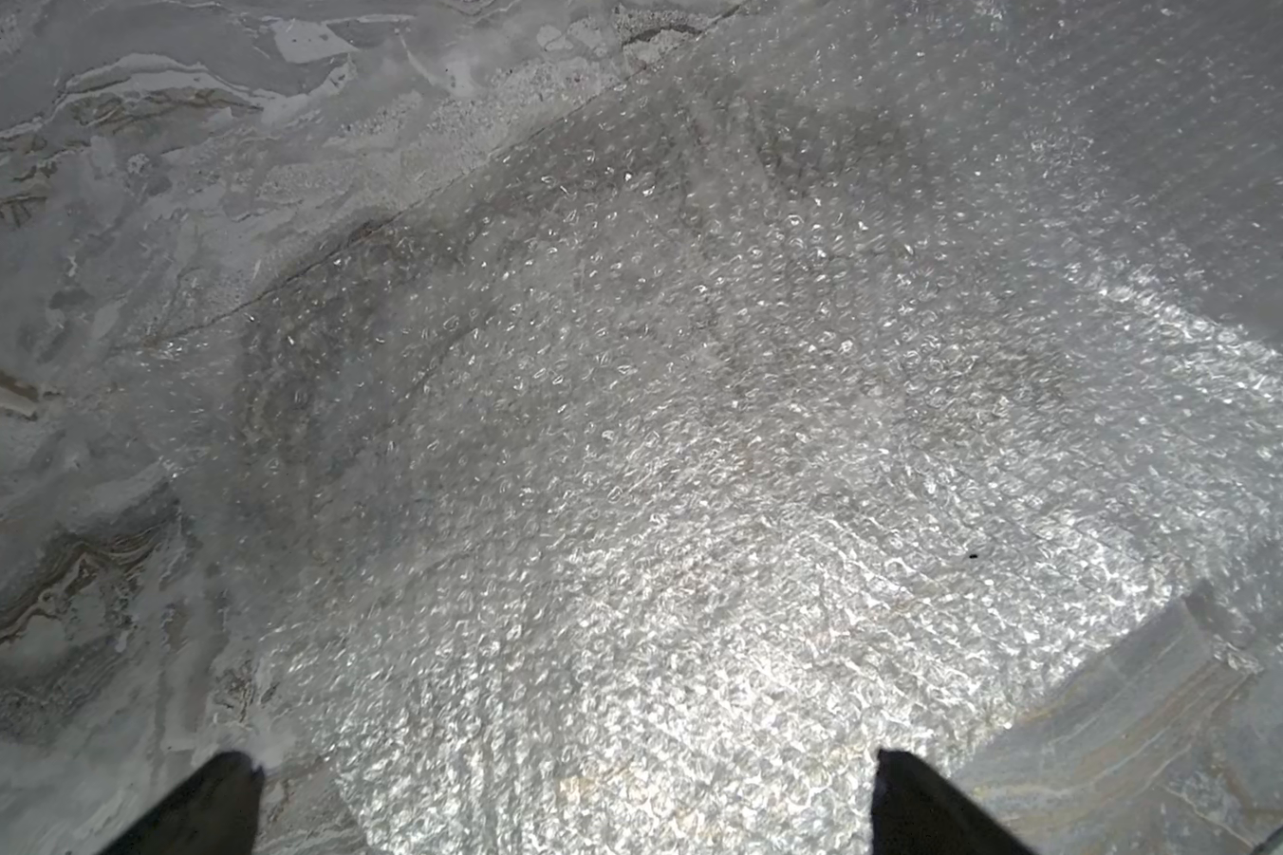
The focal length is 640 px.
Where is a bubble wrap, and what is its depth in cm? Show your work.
Pixel: (752, 432)
Edge pixels: (335, 762), (1095, 168)
Span in the image = √((1095 - 335)² + (762 - 168)²) = 965 px
Real span ≈ 41.5 cm
Distance from the camera = focal length × real span / span in the image = 640 × 41.5 / 965 = 27.5 cm
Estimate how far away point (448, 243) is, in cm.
27.5
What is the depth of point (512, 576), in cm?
25.6
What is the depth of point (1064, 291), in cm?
29.0
